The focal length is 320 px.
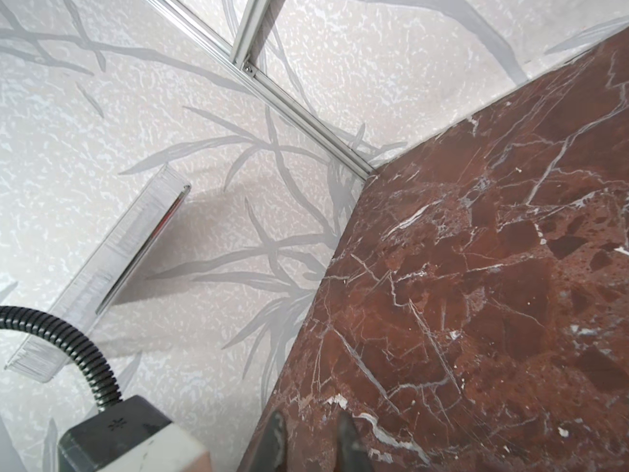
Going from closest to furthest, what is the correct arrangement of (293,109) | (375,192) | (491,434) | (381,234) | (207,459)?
(207,459) → (491,434) → (381,234) → (375,192) → (293,109)

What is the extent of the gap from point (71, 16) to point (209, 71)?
0.855 feet

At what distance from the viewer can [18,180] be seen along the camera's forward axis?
54.5cm

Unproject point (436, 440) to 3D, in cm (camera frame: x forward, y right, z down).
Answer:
(29.9, 11.2, 17.6)

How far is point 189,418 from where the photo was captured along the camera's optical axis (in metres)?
0.613

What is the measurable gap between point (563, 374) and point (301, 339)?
1.471 ft

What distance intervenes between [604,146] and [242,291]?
0.599 m

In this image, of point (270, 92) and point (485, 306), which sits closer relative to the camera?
point (485, 306)

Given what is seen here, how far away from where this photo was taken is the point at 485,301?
1.104ft

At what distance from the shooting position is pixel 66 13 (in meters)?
0.612

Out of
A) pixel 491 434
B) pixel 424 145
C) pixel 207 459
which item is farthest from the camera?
pixel 424 145

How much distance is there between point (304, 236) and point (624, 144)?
22.12 inches

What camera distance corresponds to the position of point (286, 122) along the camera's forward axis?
0.786 metres

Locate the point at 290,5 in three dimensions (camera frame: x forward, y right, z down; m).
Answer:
(0.580, -0.044, -0.382)

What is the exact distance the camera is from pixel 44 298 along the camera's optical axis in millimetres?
540

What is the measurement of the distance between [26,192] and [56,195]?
4.2 cm

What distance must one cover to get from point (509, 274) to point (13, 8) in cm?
88.5

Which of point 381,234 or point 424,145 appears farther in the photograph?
point 424,145

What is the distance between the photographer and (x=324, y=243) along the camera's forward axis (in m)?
0.789

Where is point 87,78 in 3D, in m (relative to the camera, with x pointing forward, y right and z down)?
(0.613, -0.436, -0.282)

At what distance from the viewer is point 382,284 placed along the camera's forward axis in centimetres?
50.7

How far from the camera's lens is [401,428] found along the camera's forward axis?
33.7 cm

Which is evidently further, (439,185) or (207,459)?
(439,185)
